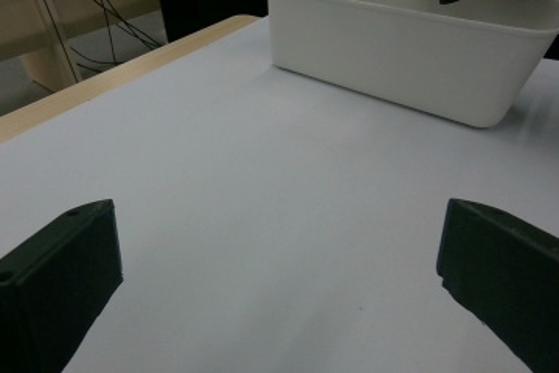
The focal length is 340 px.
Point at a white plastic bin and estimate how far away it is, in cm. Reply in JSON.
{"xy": [441, 58], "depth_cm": 30.1}
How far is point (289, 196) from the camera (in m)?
0.27
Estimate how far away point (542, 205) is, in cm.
25.6
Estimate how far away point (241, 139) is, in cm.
32.9
